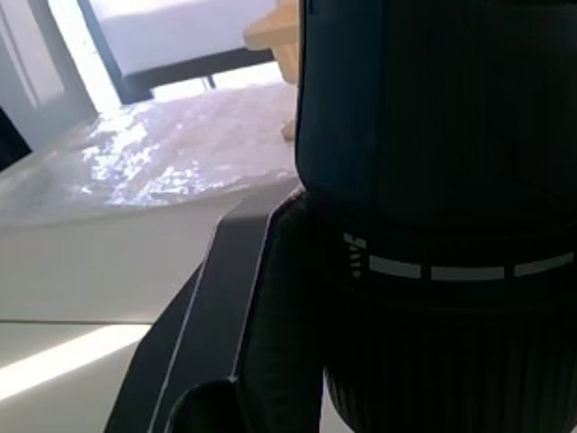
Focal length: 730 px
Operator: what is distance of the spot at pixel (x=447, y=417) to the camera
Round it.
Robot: 0.09 metres
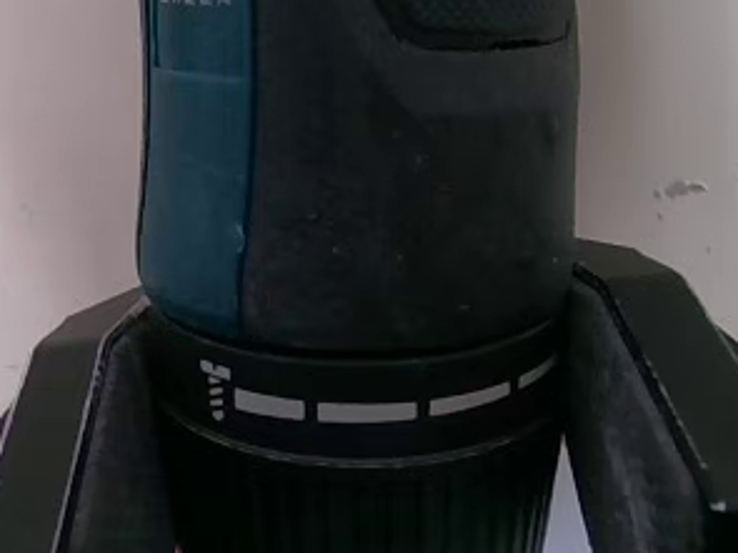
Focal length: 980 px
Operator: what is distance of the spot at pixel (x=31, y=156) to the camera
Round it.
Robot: 0.11 metres
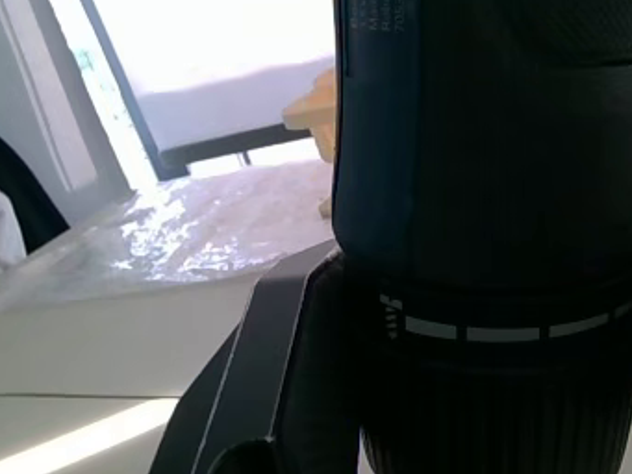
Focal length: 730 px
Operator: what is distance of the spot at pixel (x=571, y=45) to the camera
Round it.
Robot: 0.07 metres
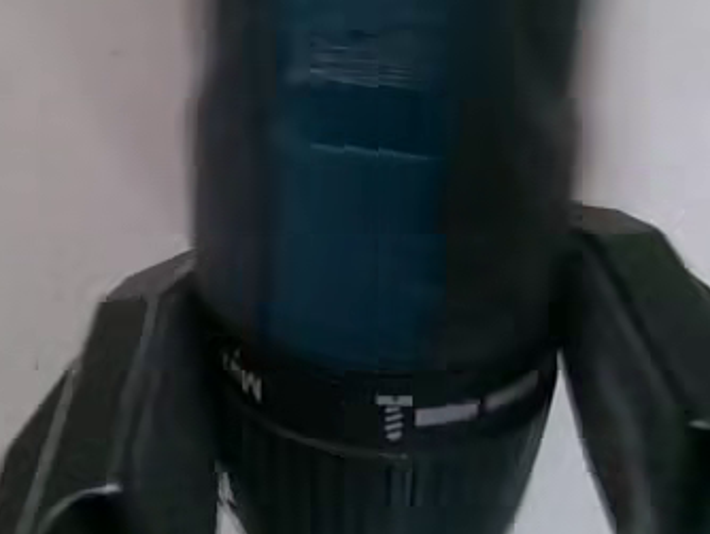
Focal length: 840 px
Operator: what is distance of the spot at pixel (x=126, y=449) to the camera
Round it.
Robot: 0.06 metres
